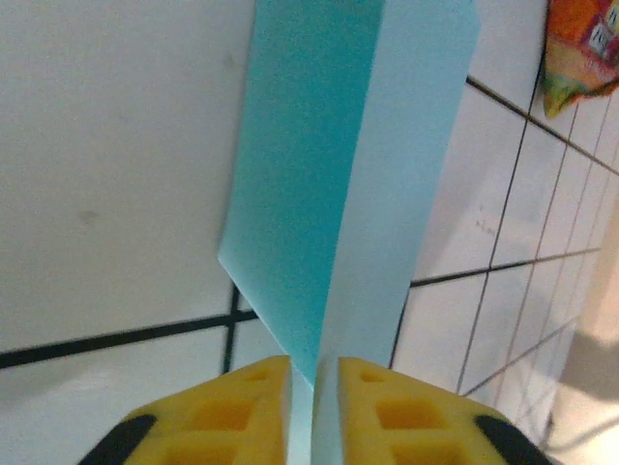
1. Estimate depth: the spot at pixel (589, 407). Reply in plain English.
From the lens, the spot at pixel (589, 407) is about 59.3 centimeters away.
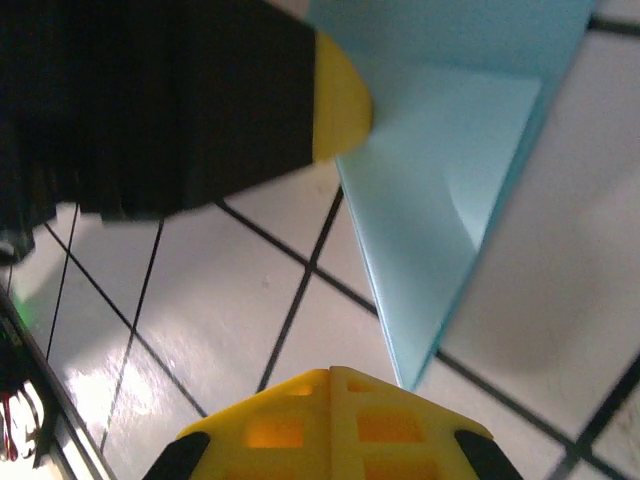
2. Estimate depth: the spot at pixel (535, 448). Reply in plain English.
From the lens, the spot at pixel (535, 448) is about 11.0 centimeters away.
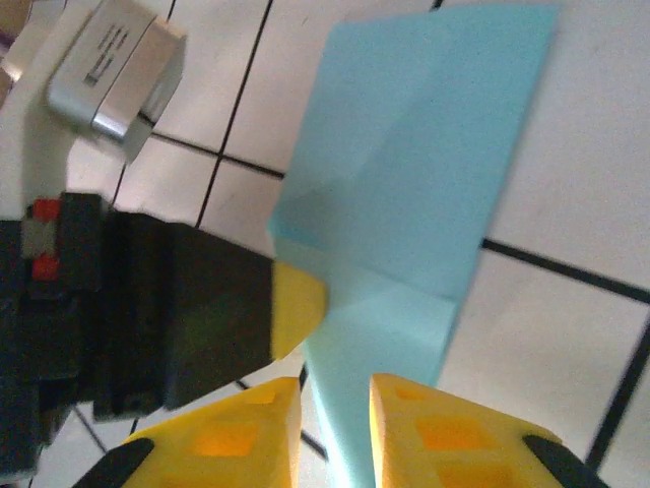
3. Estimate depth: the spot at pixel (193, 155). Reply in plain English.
From the lens, the spot at pixel (193, 155) is about 23.7 centimeters away.
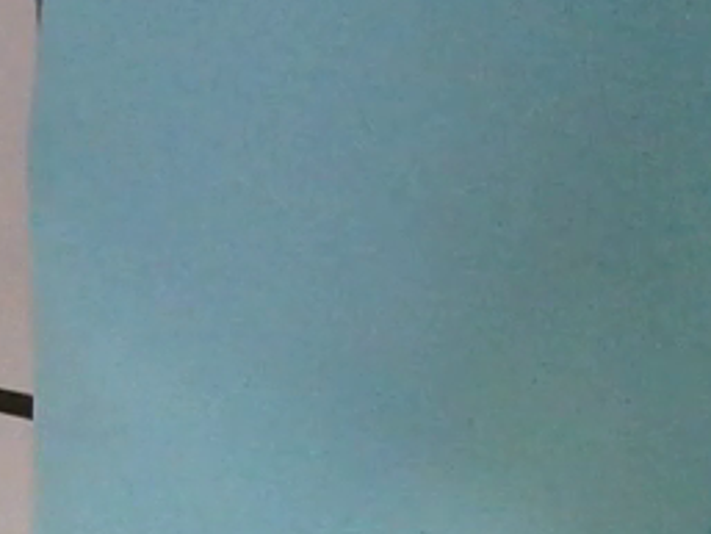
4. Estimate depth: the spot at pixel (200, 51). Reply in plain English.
From the lens, the spot at pixel (200, 51) is about 13.5 centimeters away.
